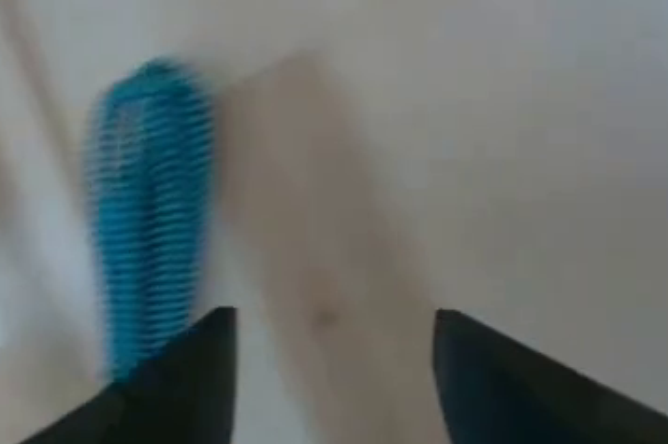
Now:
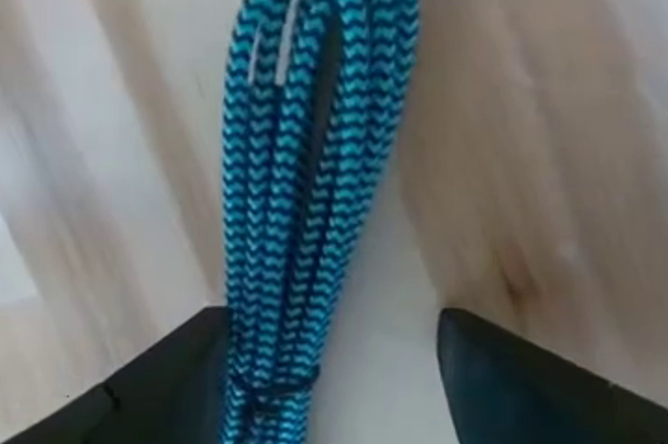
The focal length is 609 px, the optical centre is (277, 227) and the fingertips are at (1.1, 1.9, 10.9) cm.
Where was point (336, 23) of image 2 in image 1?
[154, 126]
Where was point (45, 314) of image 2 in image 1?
[12, 358]
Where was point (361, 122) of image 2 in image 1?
[177, 192]
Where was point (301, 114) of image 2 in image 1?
[135, 188]
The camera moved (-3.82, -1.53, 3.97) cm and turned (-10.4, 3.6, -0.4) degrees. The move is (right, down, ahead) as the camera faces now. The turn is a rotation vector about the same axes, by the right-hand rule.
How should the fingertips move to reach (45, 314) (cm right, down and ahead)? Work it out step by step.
Same point in image 1: (12, 358)
Lens distortion: small
Corrected for the turn = (12, 358) rotated by (10.4, -3.6, 0.4) degrees = (-29, 246)
Disparity in x = -29 - 45 = -74 px
Pixels from centre = -29 - 277 = -306 px
Depth = (focal length * move right - pixels from centre * move ahead) / disparity = (609 * (-3.82) - (-306) * 3.97) / (-74) = (-2326.38 - (-1214.82)) / (-74) = -1111.56 / (-74) = 15.0 cm
Right of the camera = (x - centre x) * depth / focal length = (45 - 277) * 15.0 / 609 = -5.7 cm
Down from the camera = (y - centre y) * depth / focal length = (314 - 227) * 15.0 / 609 = 2.1 cm
Offset = (right, down, depth) - fingertips = (-5.7, 2.1, 15.0) - (1.1, 1.9, 10.9) = (-6.8, 0.2, 4.1) cm
If I closed now, would that point be between the fingertips? no
